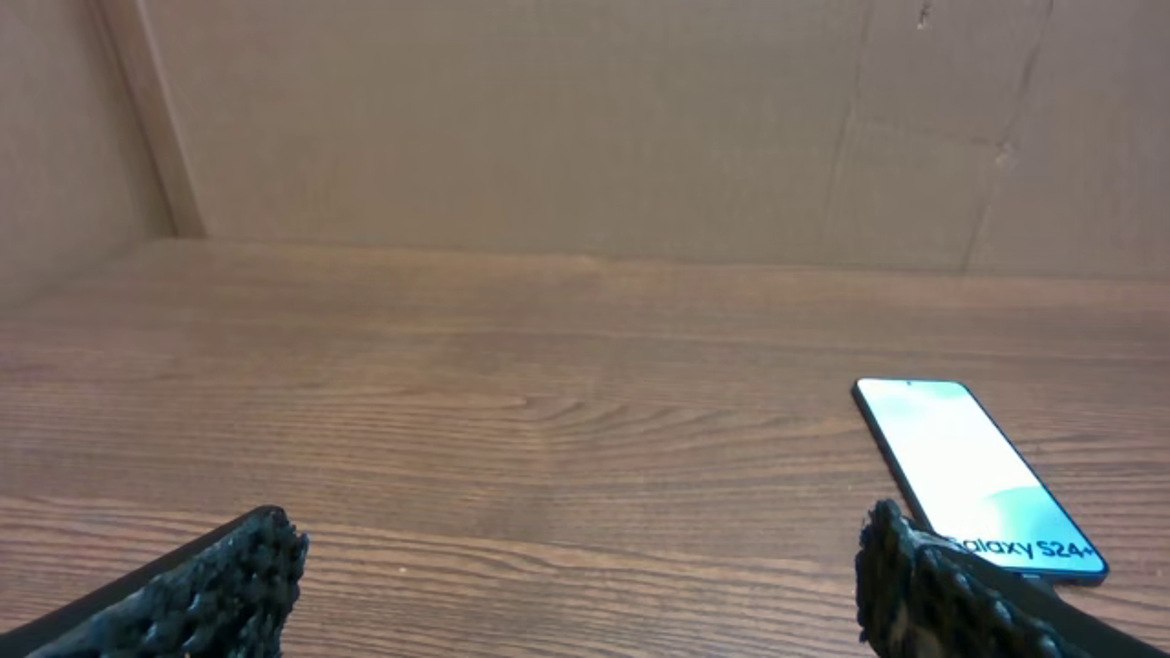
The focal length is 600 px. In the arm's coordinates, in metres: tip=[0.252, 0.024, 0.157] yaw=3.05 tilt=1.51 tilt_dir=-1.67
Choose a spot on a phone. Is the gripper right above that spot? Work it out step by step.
Phone: pixel (980, 499)
Going straight down, the gripper lands: below the image
Error right in the image ≈ 0.217 m
Error up in the image ≈ 0.166 m
Image right, in the arm's axes = (cos(yaw), sin(yaw)) = (cos(3.05), sin(3.05)) = (-0.996, 0.091)
Image up, in the arm's axes = (-sin(yaw), cos(yaw)) = (-0.091, -0.996)
Move = error right × image right + error up × image up = 0.217 × (-0.996, 0.091) + 0.166 × (-0.091, -0.996) = (-0.231, -0.146) m
Target = tip + move = (0.252, 0.024) + (-0.231, -0.146) = (0.021, -0.122) m
Distance to move = √((-0.231)² + (-0.146)²) = 0.273 m
Lined up (within 0.02 m)? 0.273 ≥ 0.02, so no
